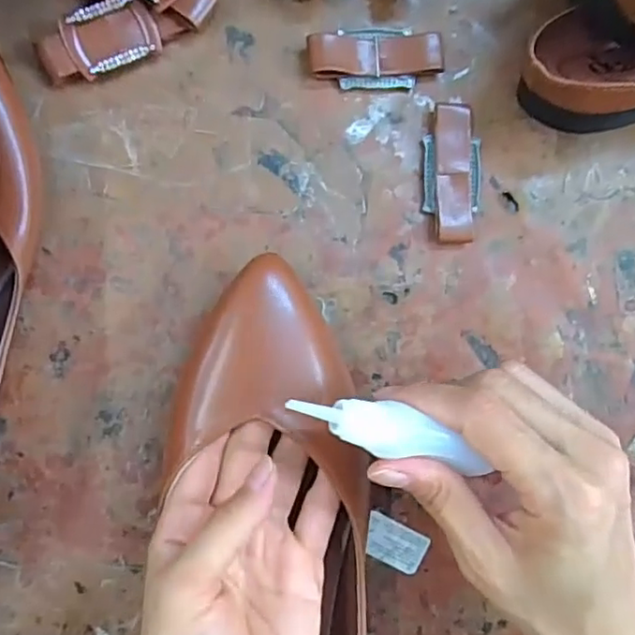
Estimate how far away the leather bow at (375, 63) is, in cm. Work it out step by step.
Opposite edges: (307, 60), (443, 60)
Real size: about 6.6 cm
Size in pixels = 443 - 307 = 136 px
Focal length: about 610 px
Distance from the camera = focal length * real size / size in pixels = 610 * 6.6 / 136 = 29.6 cm
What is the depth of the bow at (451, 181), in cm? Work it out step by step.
Opposite edges: (452, 103), (450, 243)
Real size: about 6.9 cm
Size in pixels = sqrt((452 - 450)^2 + (243 - 103)^2) = 140 px
Distance from the camera = focal length * real size / size in pixels = 610 * 6.9 / 140 = 30.1 cm
